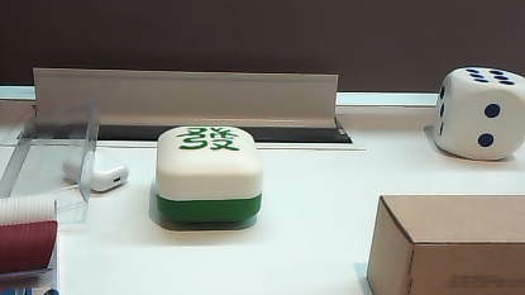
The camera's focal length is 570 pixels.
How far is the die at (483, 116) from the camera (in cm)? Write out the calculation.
True size ≈ 9.9 cm
Edges: (478, 158), (489, 69)
Apparent size = √((489 - 478)² + (158 - 69)²) = 90 px
Depth = focal length × true size / apparent size = 570 × 9.9 / 90 = 62.7 cm
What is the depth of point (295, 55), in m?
0.73
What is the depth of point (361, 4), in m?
0.70
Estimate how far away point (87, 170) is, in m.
0.53
